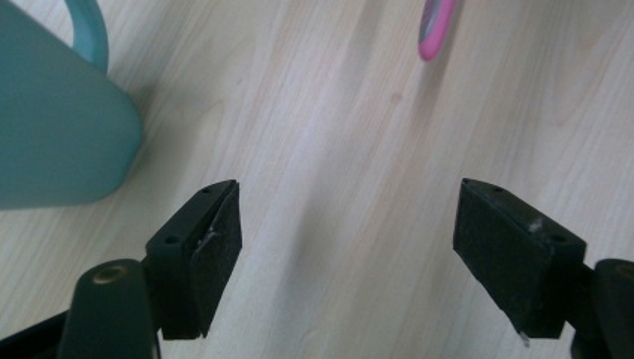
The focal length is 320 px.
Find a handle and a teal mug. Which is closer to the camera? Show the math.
Handle: at (88, 24), depth: about 15.2 cm
Teal mug: at (71, 132), depth: about 12.7 cm
Comparison: 12.7 < 15.2
Closer: teal mug
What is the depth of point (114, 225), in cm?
17.3
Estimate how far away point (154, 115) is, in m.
0.179
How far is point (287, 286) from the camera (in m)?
0.165
